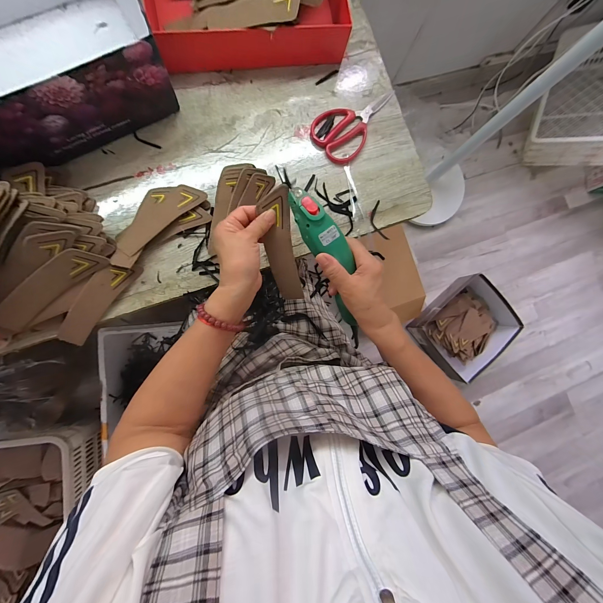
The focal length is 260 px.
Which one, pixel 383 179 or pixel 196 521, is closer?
pixel 196 521

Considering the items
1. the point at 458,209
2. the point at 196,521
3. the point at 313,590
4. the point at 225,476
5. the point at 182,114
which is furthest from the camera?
the point at 458,209

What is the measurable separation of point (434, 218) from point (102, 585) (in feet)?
4.159

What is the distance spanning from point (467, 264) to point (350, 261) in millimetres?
1040

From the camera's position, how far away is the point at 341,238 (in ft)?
1.049

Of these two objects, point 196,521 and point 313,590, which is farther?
point 196,521

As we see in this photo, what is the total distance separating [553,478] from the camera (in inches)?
43.87

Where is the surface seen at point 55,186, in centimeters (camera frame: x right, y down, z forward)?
(-38.1, -17.8, 40.3)

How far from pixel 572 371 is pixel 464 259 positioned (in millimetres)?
670

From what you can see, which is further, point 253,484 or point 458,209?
point 458,209

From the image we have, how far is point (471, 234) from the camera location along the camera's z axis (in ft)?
3.764

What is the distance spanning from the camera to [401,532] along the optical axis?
0.172 meters

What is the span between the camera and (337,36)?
466mm

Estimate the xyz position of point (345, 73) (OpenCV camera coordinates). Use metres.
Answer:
(0.087, -0.446, 0.509)

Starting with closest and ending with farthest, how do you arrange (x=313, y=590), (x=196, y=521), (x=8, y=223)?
(x=313, y=590)
(x=196, y=521)
(x=8, y=223)

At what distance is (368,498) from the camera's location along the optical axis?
0.192 meters

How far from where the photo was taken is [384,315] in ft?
1.119

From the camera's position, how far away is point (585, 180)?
1.238 meters

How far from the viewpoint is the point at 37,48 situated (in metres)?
0.437

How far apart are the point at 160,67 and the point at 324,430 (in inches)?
20.61

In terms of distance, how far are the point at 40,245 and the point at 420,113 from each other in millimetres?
1216

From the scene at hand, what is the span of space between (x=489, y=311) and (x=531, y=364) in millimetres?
317

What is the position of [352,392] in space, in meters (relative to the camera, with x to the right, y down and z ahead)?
(0.056, 0.101, 0.287)
